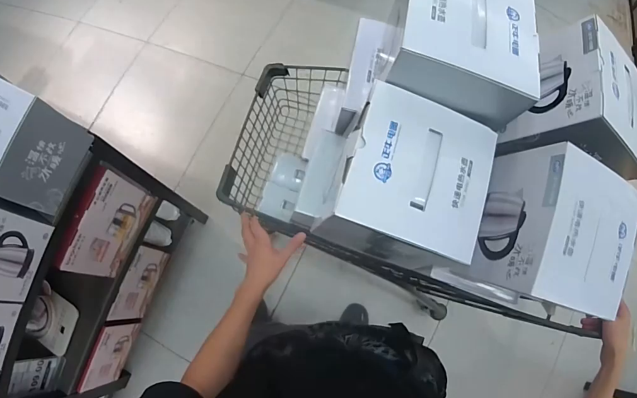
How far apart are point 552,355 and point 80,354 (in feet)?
5.949

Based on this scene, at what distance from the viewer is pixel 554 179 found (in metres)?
0.396

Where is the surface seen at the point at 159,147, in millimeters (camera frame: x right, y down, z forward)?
(-731, -237, 1679)

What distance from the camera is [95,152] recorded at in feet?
2.399

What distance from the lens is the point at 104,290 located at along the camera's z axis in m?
1.001

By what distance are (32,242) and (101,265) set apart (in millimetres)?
327

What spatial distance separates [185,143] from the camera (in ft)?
5.552

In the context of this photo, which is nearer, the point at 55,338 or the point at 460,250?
the point at 460,250

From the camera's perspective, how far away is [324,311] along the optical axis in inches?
55.69

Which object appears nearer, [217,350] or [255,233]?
[217,350]

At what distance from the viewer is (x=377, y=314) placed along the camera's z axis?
4.897 ft

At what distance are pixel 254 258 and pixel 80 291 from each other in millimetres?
699

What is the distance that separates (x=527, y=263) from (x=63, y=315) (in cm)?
120.2

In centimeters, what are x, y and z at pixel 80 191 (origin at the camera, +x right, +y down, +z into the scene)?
(-52.0, -1.6, 73.7)

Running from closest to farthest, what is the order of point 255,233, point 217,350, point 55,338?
1. point 217,350
2. point 255,233
3. point 55,338

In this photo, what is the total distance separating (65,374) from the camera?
95.3 centimetres

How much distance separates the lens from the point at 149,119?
1.742 m

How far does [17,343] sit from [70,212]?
0.361 m

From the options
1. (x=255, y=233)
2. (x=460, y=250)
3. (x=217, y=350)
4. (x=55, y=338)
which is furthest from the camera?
(x=55, y=338)

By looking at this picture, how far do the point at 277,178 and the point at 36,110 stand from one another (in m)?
0.533

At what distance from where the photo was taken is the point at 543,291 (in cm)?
38.1

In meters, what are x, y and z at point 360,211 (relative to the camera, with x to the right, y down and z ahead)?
(0.047, 0.014, 0.438)
